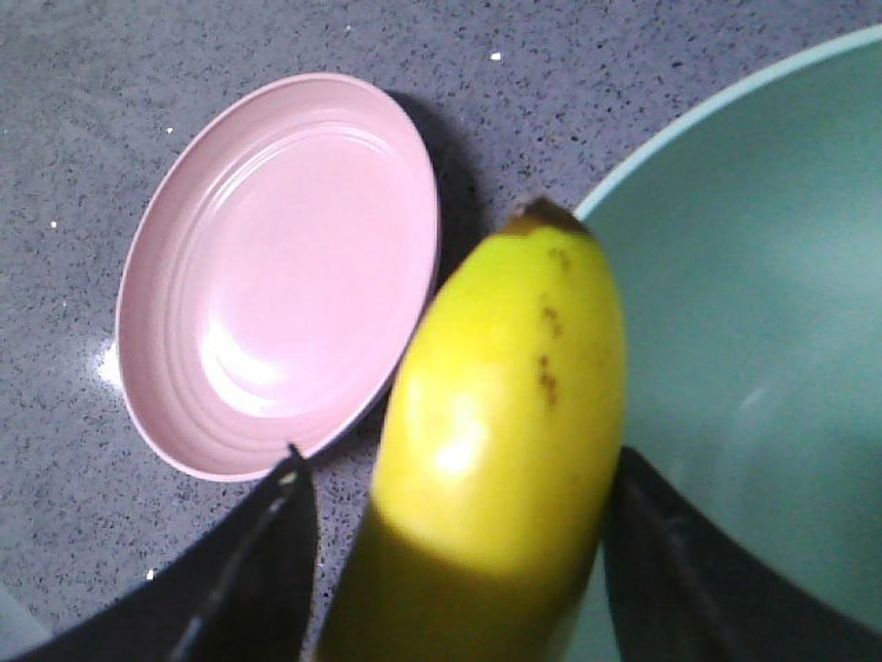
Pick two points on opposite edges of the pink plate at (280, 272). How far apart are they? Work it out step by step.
Physical span ≈ 19.3 cm
Edges: (183, 471), (368, 85)
Apparent span = √((368 - 183)² + (471 - 85)²) = 428 px
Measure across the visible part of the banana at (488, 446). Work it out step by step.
Physical span ≈ 3.4 cm
Edges: (387, 417), (610, 481)
Apparent span = √((610 - 387)² + (481 - 417)²) = 232 px
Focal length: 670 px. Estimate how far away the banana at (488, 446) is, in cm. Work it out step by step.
Depth = focal length × physical span / apparent span = 670 × 3.4 / 232 = 9.8 cm
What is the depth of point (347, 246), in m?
0.319
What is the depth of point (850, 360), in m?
0.196
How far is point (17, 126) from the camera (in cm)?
54.3
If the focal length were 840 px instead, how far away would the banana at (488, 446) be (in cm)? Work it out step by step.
Depth = focal length × physical span / apparent span = 840 × 3.4 / 232 = 12.3 cm
